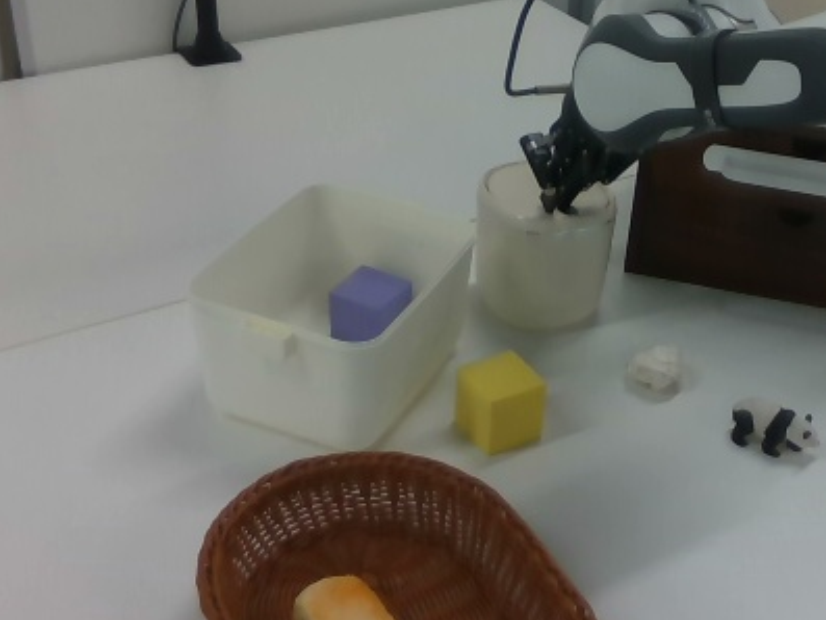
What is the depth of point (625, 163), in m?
1.21
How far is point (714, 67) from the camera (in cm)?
85.1
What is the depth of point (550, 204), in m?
1.23
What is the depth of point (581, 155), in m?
1.16
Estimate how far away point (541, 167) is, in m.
1.17
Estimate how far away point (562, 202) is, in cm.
125.1
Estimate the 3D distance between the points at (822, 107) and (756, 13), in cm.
19.3
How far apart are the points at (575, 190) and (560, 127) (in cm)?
9.6
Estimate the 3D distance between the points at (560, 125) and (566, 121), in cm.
1.2
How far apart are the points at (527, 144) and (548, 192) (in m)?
0.08
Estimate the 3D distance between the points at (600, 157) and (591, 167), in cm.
2.0
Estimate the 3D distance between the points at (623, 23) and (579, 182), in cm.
31.1
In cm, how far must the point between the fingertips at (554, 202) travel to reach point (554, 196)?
2.7
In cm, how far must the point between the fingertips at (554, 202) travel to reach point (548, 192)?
3.3
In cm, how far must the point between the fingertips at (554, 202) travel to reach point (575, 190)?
3.5
